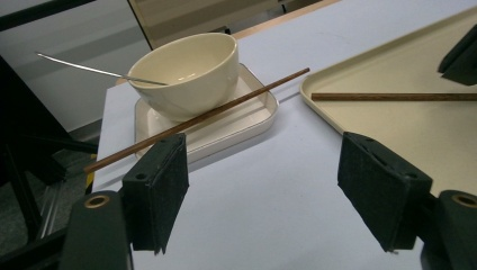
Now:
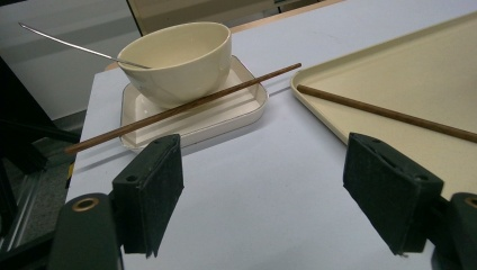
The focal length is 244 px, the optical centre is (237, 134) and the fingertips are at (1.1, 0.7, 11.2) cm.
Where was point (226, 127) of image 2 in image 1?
[238, 138]
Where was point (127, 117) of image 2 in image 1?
[141, 132]
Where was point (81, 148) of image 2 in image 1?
[99, 166]
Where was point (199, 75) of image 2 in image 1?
[209, 89]
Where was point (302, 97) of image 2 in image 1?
[312, 103]
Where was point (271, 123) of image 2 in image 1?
[282, 131]
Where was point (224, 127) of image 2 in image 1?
[236, 138]
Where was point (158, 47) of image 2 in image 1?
[166, 61]
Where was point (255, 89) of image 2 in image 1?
[265, 97]
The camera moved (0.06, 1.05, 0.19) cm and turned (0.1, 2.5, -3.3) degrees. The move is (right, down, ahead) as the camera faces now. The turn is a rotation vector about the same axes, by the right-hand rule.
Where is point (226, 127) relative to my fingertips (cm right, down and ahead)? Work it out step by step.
Same point in image 1: (238, 138)
Lens distortion: small
Without the rotation = (238, 138) rotated by (-0.1, -2.5, 3.3) degrees = (227, 138)
Shift in y = 138 - 127 = 11 px
Pixels from centre = 138 - 134 = 4 px
Depth = (focal length * move down - pixels from centre * move ahead) / shift = (244 * 1.05 - 4 * 0.19) / 11 = (256.2 - 0.76) / 11 = 255.44 / 11 = 23.2 cm
Right of the camera = (x - centre x) * depth / focal length = (226 - 237) * 23.2 / 244 = -1.0 cm
Down from the camera = (y - centre y) * depth / focal length = (127 - 134) * 23.2 / 244 = -0.7 cm
Offset = (right, down, depth) - fingertips = (-1.0, -0.7, 23.2) - (1.1, 0.7, 11.2) = (-2.1, -1.4, 12.0) cm
Between the fingers? no
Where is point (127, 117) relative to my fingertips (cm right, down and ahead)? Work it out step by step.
Same point in image 1: (141, 132)
Lens distortion: small
Without the rotation = (141, 132) rotated by (-0.1, -2.5, 3.3) degrees = (129, 126)
Shift in y = 126 - 117 = 9 px, too small to triangulate
Depth ≈ 26.4 cm
Right of the camera = (x - centre x) * depth / focal length = (127 - 237) * 26.4 / 244 = -11.9 cm
Down from the camera = (y - centre y) * depth / focal length = (117 - 134) * 26.4 / 244 = -1.8 cm
Offset = (right, down, depth) - fingertips = (-11.9, -1.8, 26.4) - (1.1, 0.7, 11.2) = (-13.0, -2.5, 15.2) cm
Between the fingers? no
